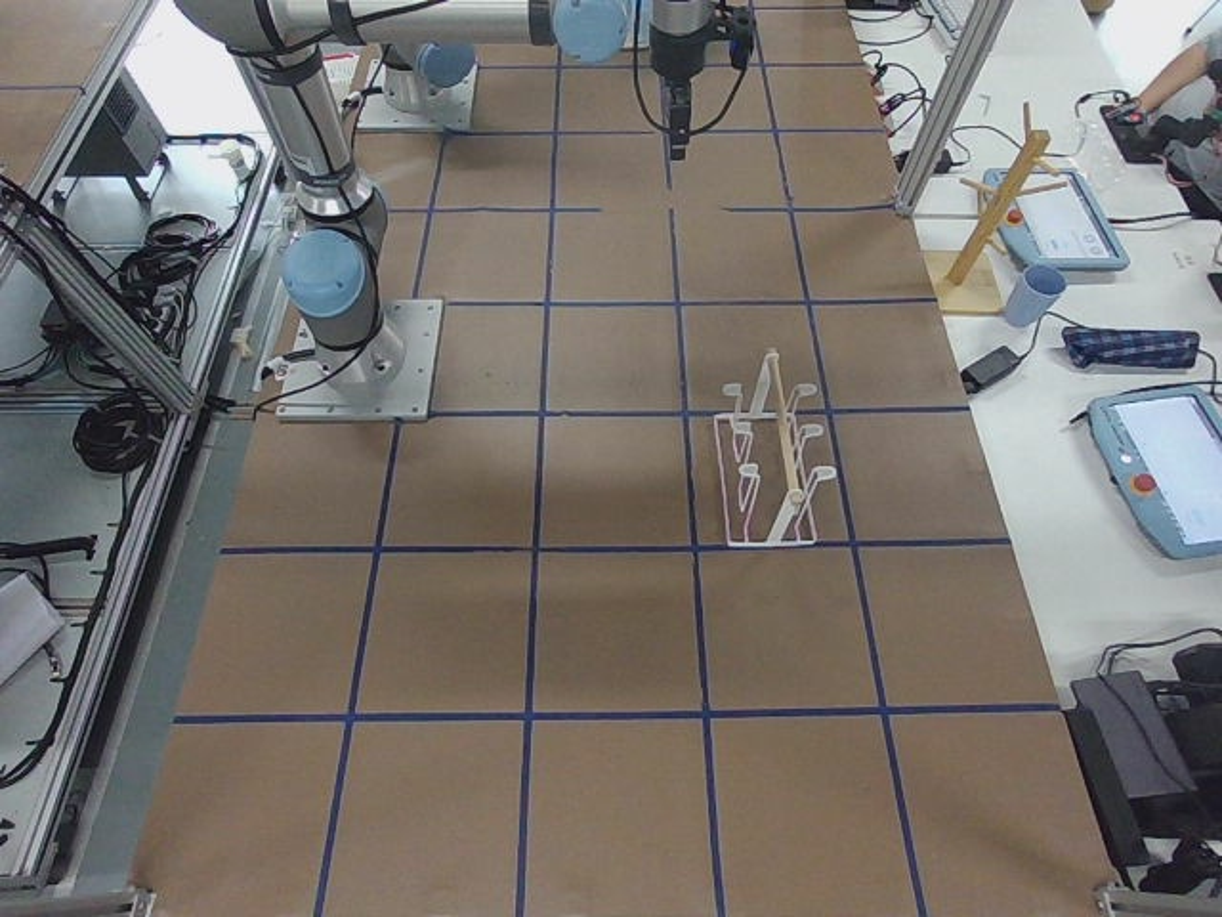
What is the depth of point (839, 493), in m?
1.10
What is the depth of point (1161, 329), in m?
1.34
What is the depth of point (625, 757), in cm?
91.9
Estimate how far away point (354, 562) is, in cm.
105.6
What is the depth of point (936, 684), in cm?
95.9
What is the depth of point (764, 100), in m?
1.59
